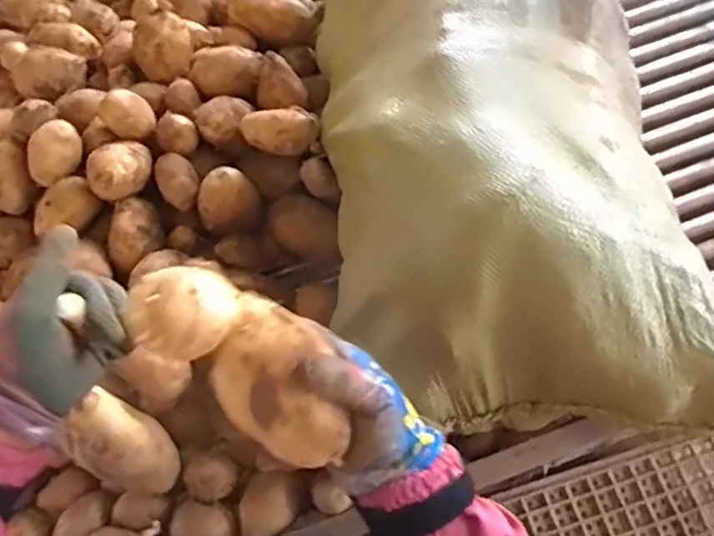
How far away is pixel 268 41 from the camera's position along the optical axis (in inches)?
33.33

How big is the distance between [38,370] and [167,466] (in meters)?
0.21

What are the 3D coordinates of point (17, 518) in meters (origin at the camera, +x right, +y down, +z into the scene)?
(-0.344, 0.253, 0.636)

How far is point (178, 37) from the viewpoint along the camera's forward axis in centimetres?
76.7

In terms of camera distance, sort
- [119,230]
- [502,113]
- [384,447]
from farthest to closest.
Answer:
[119,230] > [502,113] > [384,447]

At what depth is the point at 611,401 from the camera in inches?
21.63

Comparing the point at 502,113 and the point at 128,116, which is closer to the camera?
the point at 502,113

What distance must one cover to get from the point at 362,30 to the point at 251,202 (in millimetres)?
231

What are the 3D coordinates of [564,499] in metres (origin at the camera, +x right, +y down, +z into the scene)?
(0.386, 0.432, 1.171)

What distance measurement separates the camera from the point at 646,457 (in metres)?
1.21

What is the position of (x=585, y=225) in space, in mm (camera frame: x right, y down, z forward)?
(189, -35, 521)

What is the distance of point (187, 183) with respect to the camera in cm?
68.4

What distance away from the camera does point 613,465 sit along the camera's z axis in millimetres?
1200

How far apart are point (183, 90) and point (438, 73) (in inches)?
12.72

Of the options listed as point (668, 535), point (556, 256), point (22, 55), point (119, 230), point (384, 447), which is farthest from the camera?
point (668, 535)

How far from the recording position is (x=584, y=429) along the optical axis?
23.95 inches

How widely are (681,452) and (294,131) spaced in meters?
1.01

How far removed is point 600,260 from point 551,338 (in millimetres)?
76

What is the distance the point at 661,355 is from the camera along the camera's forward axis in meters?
0.54

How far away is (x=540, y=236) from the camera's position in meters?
0.51

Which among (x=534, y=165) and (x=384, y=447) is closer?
(x=384, y=447)

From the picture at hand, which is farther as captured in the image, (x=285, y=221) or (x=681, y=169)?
(x=681, y=169)

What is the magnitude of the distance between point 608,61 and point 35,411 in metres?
0.61
